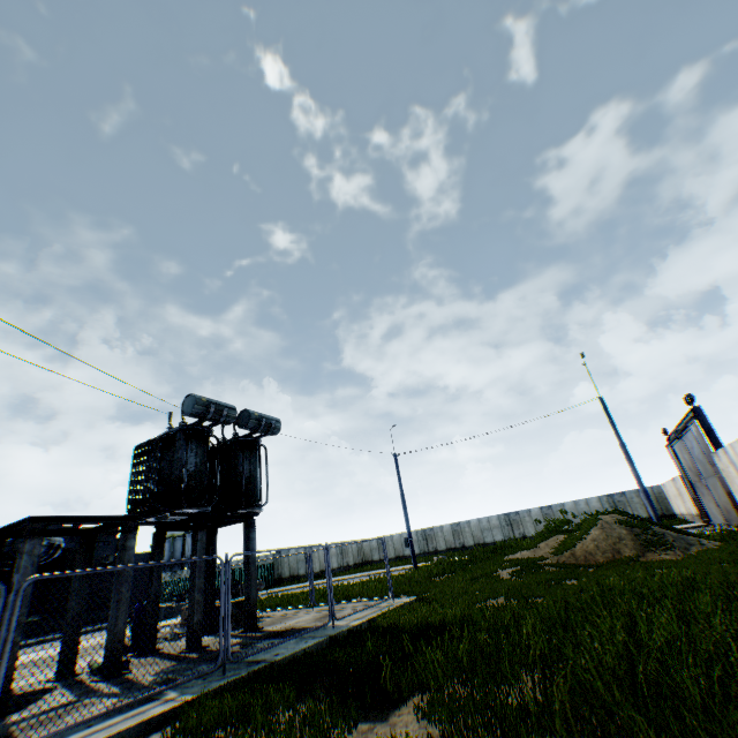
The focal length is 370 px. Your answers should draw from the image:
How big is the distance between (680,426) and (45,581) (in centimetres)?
5295

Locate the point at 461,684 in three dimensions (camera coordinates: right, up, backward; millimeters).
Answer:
(1314, -4464, -5223)

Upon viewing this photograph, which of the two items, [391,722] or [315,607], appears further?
[315,607]

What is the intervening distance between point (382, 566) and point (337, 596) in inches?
891

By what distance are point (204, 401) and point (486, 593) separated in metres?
11.0

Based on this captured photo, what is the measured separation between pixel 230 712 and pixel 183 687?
6.80 feet

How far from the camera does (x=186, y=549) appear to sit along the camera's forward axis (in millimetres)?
61156

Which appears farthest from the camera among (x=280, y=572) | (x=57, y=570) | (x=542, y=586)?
(x=280, y=572)

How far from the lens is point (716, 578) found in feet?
27.7

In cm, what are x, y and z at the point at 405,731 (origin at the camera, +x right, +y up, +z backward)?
(39, -391, -398)

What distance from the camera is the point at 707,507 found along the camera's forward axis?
79.6 feet

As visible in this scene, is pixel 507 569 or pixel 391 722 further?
pixel 507 569

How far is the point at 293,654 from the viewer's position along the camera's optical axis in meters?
8.29

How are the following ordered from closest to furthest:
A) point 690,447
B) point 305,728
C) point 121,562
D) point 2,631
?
point 305,728, point 2,631, point 121,562, point 690,447

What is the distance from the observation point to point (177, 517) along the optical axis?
1267 cm

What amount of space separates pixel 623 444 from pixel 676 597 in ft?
51.1

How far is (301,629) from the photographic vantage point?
11031mm

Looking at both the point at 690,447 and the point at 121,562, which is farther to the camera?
the point at 690,447

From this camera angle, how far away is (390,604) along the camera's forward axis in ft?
42.1

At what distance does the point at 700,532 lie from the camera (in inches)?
614

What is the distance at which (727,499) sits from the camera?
65.7ft

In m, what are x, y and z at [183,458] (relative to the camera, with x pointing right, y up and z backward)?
(-6.27, -3.03, -12.51)

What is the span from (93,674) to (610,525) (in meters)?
18.6
